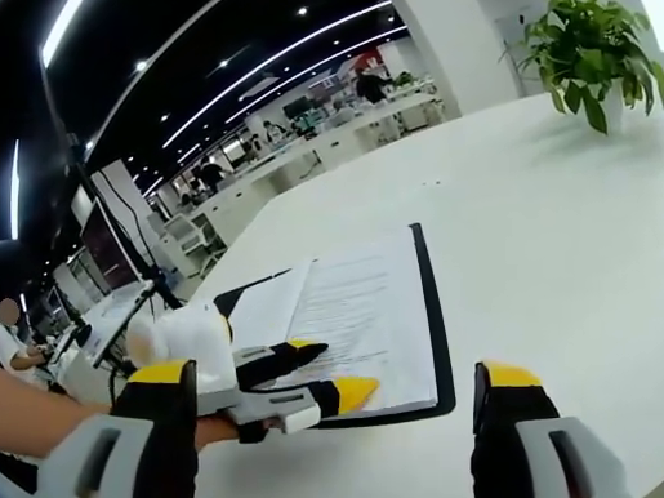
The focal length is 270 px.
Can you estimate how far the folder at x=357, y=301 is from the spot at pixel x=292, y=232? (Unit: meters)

roughly 0.412 m

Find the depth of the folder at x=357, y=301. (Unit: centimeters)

Roughly 34.6 cm.

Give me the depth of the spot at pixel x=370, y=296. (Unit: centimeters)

34.2 cm or so.

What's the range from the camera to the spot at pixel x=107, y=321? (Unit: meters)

0.515 m or so.

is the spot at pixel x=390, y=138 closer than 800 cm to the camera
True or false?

True

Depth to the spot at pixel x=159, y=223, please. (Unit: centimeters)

It's roughly 327.3 cm from the lens.

